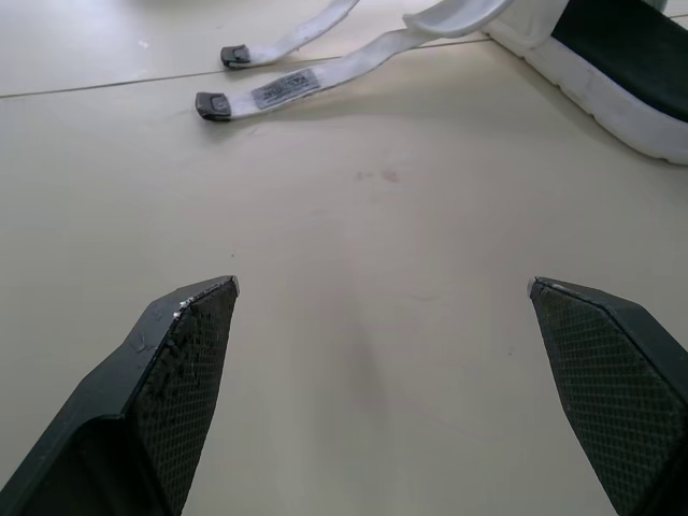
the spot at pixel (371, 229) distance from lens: 17.0 cm.
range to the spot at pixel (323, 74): 22.4 cm.
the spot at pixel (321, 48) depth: 24.9 cm.
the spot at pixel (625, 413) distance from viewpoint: 6.7 cm.
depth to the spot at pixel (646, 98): 19.7 cm.
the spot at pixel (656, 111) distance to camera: 19.6 cm.
